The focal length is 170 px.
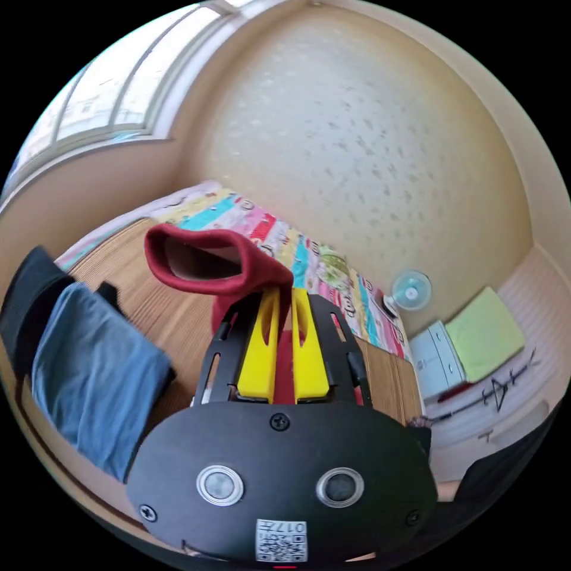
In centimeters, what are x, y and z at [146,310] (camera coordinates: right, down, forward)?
(-44.4, 6.1, 41.5)

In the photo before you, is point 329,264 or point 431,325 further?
point 431,325

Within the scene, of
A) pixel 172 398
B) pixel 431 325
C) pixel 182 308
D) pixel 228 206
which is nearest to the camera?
pixel 172 398

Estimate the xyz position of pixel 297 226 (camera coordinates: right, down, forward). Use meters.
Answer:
(0.078, -0.536, 1.324)

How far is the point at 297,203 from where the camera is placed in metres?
1.195

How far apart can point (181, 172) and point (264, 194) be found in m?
0.814

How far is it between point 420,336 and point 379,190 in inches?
79.84

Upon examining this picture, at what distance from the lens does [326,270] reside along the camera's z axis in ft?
3.781

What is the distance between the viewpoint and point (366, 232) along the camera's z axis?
4.147 ft

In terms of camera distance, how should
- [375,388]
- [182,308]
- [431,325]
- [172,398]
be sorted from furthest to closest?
[431,325] → [375,388] → [182,308] → [172,398]

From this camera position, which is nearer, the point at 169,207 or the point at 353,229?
the point at 169,207

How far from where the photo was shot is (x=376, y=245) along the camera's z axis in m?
1.321

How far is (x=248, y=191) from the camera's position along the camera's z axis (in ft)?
3.866

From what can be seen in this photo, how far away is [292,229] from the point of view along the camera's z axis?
1296 millimetres

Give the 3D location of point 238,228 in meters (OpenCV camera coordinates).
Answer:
(-0.292, -0.376, 0.936)

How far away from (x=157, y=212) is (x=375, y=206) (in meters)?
1.461

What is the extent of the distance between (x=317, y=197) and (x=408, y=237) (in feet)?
2.875

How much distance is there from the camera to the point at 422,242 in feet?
3.947

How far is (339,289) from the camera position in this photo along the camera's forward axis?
1.124 metres

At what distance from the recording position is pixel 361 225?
123.3 centimetres

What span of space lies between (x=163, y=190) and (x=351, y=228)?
1.661 metres

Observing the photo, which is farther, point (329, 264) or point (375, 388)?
point (329, 264)

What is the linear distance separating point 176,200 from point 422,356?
9.804 feet
